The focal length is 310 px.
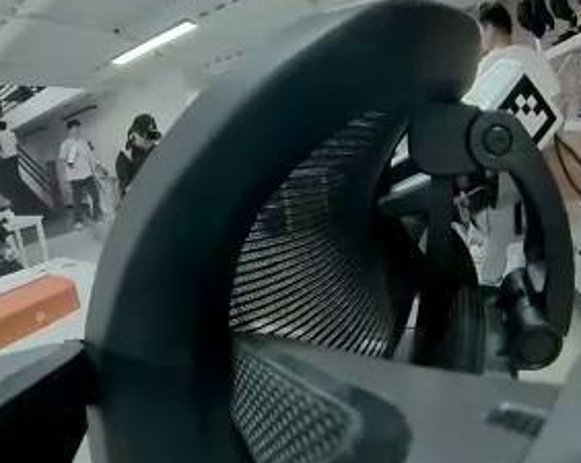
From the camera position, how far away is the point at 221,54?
471.2 centimetres

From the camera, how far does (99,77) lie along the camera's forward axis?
369.9cm

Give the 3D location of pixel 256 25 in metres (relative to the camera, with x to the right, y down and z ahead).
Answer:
(-0.273, -2.898, 3.943)

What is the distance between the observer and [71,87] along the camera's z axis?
132.73 inches

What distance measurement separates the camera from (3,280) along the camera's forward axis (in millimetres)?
809

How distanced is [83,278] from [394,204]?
3.137 ft

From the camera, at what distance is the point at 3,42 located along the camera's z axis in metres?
1.80

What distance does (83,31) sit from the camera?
2480 mm

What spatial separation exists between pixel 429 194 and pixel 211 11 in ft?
13.01

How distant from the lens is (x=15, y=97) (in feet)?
11.29

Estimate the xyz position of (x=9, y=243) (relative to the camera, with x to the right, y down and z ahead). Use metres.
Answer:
(-2.406, 0.217, 1.997)

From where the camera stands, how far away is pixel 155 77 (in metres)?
4.07

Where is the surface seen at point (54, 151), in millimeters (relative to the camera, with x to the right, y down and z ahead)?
(-3954, -1333, 4143)

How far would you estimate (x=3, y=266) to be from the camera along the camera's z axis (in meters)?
1.79
